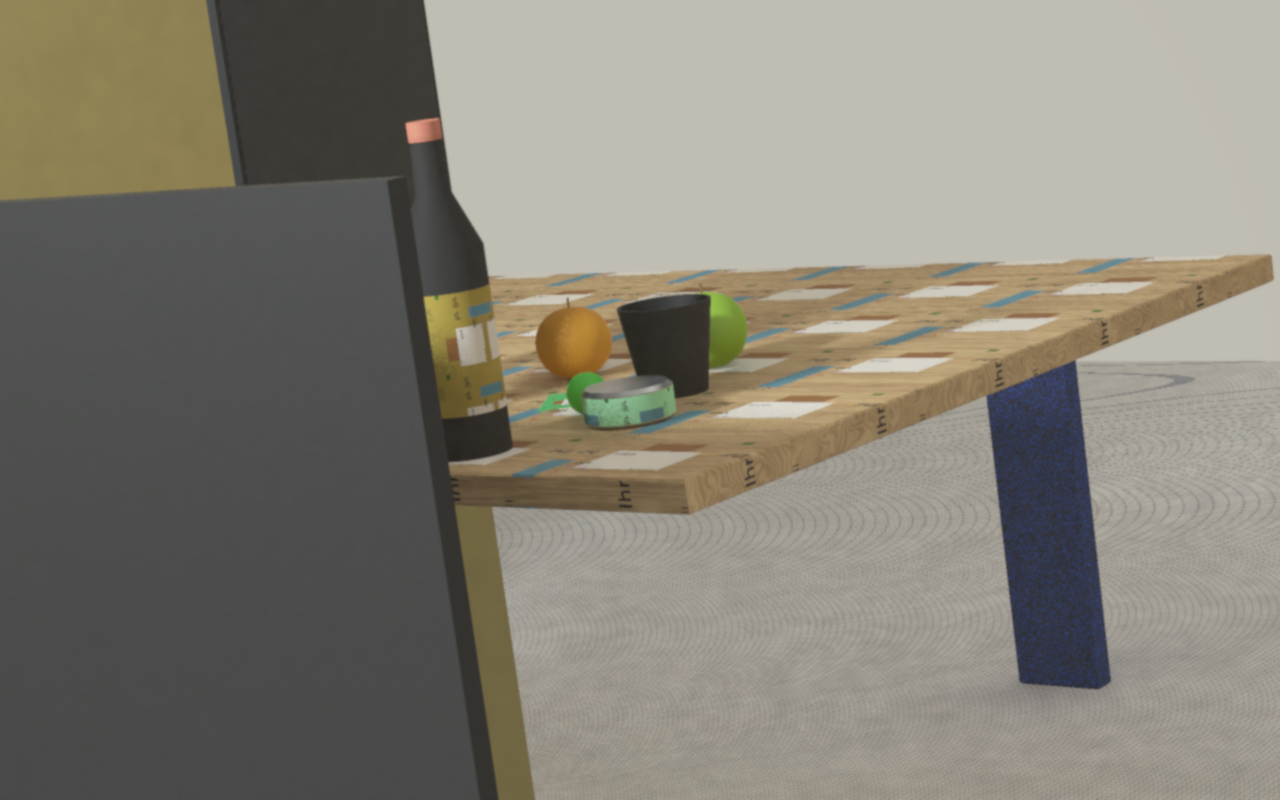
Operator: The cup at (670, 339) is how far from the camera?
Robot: 2.73 metres
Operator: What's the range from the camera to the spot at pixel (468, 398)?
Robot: 2.57 metres
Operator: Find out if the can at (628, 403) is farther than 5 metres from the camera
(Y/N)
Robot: N
